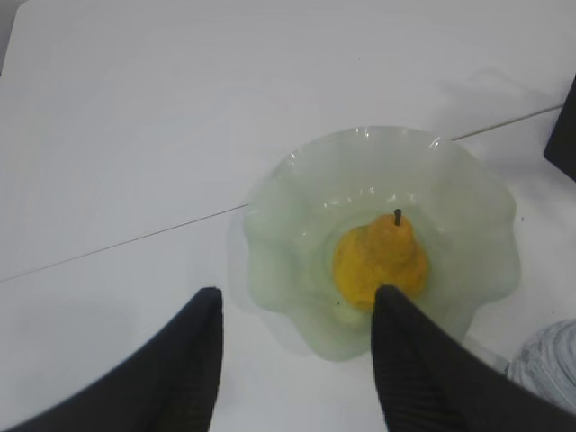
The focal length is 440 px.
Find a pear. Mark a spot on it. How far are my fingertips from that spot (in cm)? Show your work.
Where the fingertips would meet: at (296, 318), depth ~ 12.0 cm
Pear: at (382, 260), depth ~ 32.4 cm
Ahead = object depth - fingertip depth = 32.4 - 12.0 = 20.4 cm
Right of the fingertips ~ 6.6 cm
Down from the fingertips ~ 1.1 cm
Total distance = sqrt(ahead**2 + right**2 + down**2) = sqrt(20.4**2 + 6.6**2 + 1.1**2) = 21.5 cm
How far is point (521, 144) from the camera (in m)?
0.448
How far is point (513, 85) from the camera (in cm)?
49.6
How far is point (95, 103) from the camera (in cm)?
62.6
